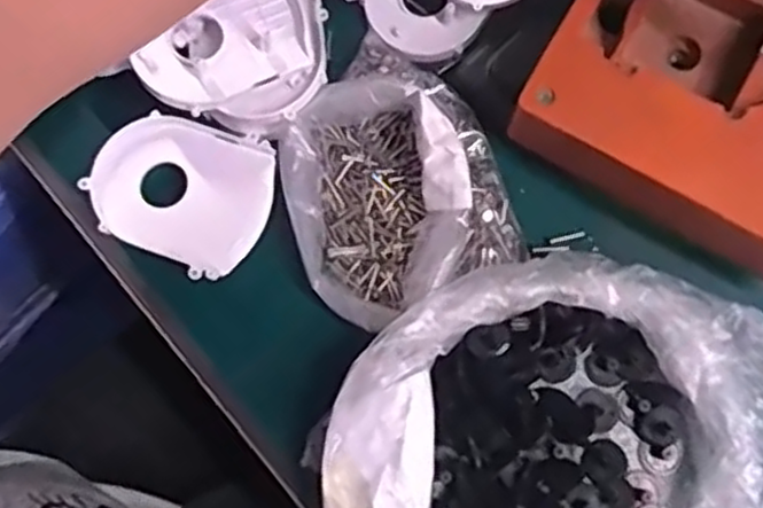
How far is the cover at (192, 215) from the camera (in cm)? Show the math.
Endpoints: (103, 145), (264, 231)
Real size ≈ 8.9 cm
Apparent size = √((264 - 103)² + (231 - 145)²) = 183 px
Focal length ≈ 820 px
Depth = focal length × real size / apparent size = 820 × 8.9 / 183 = 39.9 cm
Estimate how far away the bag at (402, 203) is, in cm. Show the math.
Endpoints: (367, 36), (484, 267)
Real size ≈ 12.6 cm
Apparent size = √((484 - 367)² + (267 - 36)²) = 259 px
Depth = focal length × real size / apparent size = 820 × 12.6 / 259 = 39.9 cm
